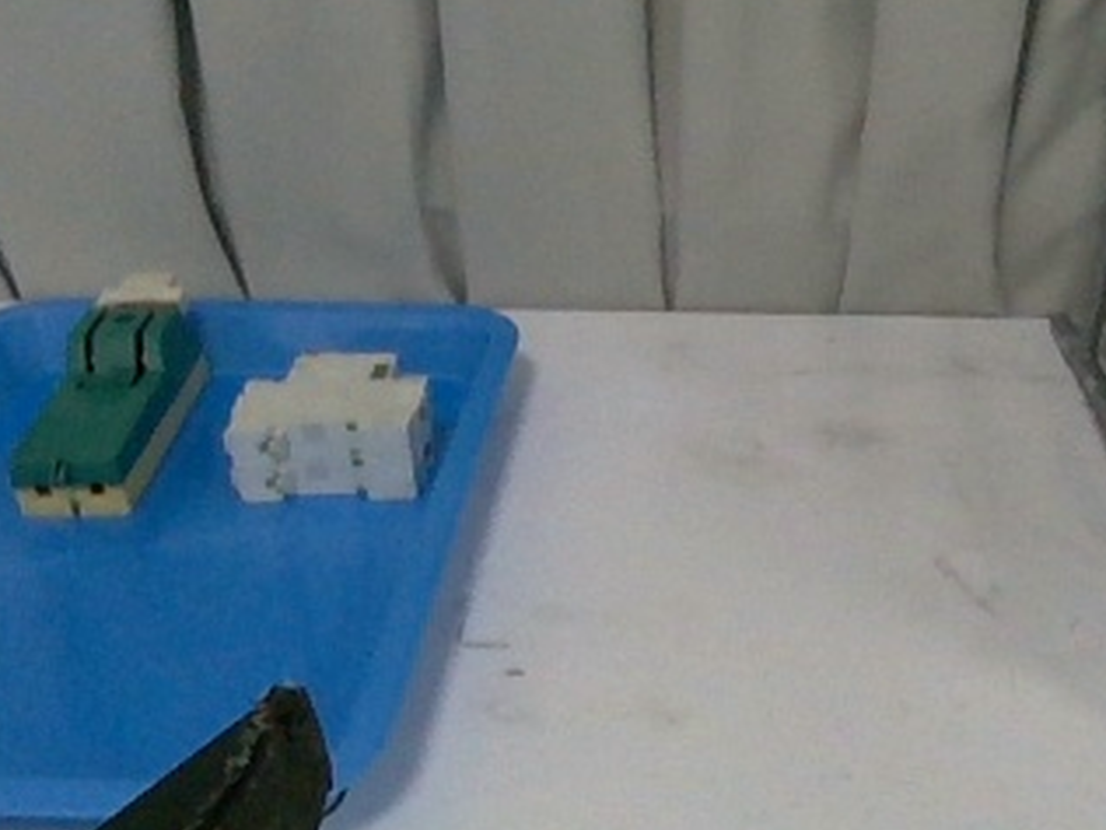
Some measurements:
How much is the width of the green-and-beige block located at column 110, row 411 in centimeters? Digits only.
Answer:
5.4
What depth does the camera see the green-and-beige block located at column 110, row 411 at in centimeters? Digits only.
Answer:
58.9
